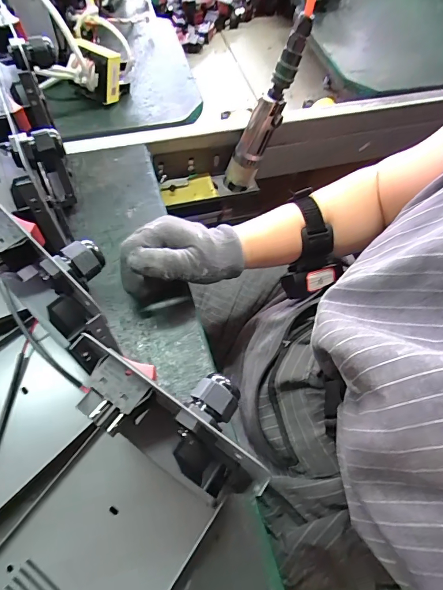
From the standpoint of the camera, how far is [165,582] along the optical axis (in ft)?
0.85

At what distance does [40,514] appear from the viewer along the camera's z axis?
278 mm

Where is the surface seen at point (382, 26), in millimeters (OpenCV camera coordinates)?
(305, -511, 703)

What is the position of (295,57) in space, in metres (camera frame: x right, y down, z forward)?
(0.089, -0.289, 0.449)

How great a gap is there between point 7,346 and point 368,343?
30.2cm

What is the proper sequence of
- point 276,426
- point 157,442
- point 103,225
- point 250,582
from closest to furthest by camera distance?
1. point 157,442
2. point 250,582
3. point 276,426
4. point 103,225

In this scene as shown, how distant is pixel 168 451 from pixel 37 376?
7.27 inches

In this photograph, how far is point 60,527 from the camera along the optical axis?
0.28 meters

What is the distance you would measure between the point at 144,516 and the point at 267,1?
3.283 ft

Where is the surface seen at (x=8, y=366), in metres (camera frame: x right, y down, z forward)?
(-0.187, 0.063, 0.325)

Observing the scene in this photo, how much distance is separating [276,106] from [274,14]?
530mm

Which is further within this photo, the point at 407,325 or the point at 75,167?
the point at 75,167

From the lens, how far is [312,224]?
0.40 metres

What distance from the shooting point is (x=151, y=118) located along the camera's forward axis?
0.52 m

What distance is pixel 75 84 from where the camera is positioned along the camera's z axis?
50.9 cm

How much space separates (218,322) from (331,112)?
363 millimetres

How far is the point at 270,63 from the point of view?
77.6cm

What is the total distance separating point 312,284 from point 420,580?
28.3cm

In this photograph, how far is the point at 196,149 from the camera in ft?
1.75

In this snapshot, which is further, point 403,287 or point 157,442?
point 403,287

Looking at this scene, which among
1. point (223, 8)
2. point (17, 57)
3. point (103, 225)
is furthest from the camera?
point (223, 8)

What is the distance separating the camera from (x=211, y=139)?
0.53 m

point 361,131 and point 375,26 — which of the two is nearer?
point 361,131
